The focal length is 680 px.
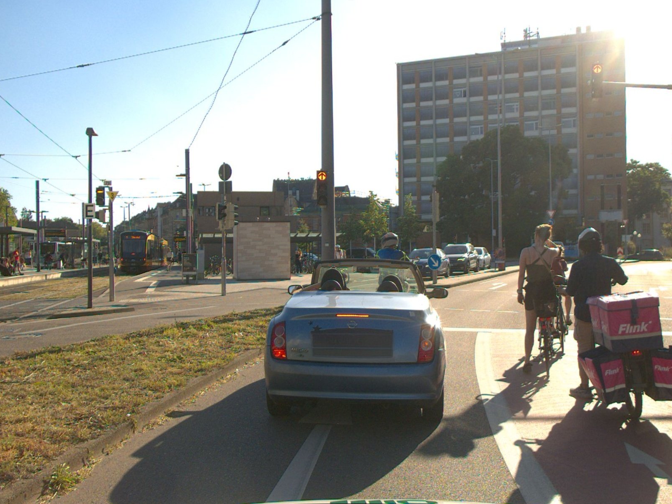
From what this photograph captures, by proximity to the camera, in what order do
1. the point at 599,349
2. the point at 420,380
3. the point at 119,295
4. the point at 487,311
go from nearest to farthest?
1. the point at 420,380
2. the point at 599,349
3. the point at 487,311
4. the point at 119,295

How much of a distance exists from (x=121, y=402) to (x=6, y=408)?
3.27ft

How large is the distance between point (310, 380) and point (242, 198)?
67.2 metres

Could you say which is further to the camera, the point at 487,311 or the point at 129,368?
the point at 487,311

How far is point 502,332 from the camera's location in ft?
41.5

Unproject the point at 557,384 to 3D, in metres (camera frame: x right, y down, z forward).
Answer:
(2.56, 1.46, 7.81)

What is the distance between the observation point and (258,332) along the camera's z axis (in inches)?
448

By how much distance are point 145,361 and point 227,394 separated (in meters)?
1.66

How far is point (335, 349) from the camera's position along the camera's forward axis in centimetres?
577

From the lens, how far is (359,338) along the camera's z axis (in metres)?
5.83

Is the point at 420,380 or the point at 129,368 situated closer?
the point at 420,380

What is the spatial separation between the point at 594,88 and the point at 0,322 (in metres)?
15.4

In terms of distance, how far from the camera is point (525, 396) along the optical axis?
284 inches

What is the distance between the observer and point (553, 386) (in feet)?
25.5

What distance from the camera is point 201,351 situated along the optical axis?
916 centimetres

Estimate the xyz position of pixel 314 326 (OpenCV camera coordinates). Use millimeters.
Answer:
(-186, 614, 5853)

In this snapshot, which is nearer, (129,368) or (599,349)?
(599,349)

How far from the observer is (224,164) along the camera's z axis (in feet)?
80.8

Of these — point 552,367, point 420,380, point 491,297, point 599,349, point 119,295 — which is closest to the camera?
point 420,380

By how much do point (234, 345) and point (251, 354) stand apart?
2.92ft

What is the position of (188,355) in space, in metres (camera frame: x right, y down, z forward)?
(-1.91, 1.29, 8.86)

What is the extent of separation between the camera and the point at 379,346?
575cm

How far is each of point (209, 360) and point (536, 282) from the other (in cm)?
427
